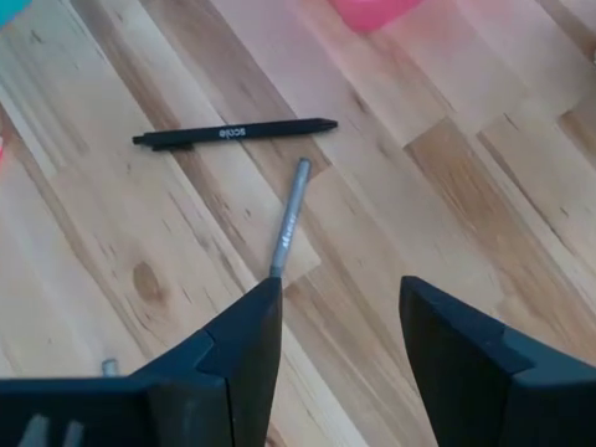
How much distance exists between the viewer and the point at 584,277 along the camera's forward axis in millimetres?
248

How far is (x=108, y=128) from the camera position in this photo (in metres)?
0.30

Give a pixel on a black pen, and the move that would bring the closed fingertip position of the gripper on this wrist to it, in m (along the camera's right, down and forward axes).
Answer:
(234, 132), offset (-0.058, -0.082, 0.172)

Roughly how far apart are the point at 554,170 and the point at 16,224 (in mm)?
381

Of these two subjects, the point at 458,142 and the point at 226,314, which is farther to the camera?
the point at 458,142

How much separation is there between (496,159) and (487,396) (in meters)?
0.23

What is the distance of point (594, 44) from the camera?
0.26m

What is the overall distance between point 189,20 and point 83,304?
222 mm

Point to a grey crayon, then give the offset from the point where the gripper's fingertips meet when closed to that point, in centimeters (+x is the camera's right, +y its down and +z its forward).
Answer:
(289, 217), offset (-1.9, -2.3, 16.4)

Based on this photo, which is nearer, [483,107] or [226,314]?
[226,314]

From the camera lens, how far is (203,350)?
67 mm

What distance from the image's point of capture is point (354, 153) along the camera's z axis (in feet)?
0.91

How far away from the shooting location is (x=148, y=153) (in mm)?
295

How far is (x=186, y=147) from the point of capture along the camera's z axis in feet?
0.96

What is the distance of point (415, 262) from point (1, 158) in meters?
0.32

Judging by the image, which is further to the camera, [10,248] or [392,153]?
[10,248]

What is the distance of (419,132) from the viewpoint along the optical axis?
27.2 cm

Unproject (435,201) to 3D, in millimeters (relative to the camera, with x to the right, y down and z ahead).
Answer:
(91, -14, 265)

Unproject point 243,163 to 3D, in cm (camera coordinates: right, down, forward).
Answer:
(-3.8, -4.2, 28.5)
